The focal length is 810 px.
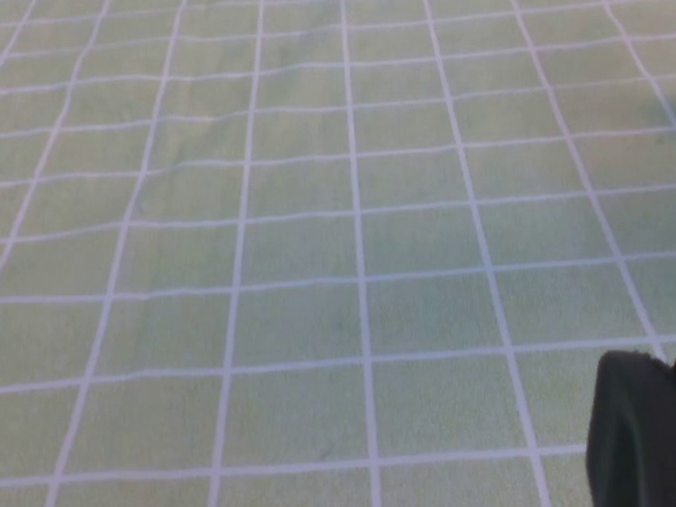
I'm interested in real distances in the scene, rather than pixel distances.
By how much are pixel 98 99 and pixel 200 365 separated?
7.98 inches

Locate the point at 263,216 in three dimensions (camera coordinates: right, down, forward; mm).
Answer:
(-32, -16, 349)

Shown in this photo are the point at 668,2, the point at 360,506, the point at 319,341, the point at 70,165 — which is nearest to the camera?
the point at 360,506

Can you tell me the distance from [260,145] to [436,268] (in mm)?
120

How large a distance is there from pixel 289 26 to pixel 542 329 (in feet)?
0.878

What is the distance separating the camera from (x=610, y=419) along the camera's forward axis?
104mm

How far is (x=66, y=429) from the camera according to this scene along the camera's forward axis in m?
0.277

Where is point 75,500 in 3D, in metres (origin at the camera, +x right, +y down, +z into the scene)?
(-0.081, 0.077, 0.256)

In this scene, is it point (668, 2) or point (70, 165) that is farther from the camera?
point (668, 2)

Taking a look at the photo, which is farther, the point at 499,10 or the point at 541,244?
the point at 499,10

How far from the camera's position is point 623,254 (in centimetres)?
31.1

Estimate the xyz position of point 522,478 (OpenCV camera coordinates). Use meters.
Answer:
(0.056, 0.068, 0.246)

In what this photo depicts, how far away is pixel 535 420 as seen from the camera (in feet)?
0.854

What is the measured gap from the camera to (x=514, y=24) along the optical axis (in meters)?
0.450

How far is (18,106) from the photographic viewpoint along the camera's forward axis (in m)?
0.434

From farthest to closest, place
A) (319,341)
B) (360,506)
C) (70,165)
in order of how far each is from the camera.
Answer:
(70,165), (319,341), (360,506)

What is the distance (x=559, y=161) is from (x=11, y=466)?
9.78 inches

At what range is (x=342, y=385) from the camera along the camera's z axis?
0.278 m

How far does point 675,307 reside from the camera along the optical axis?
0.289 metres

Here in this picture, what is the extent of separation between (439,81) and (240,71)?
10.9cm

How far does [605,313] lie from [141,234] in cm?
19.1

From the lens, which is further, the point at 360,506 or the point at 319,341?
the point at 319,341

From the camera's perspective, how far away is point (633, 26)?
0.435 metres
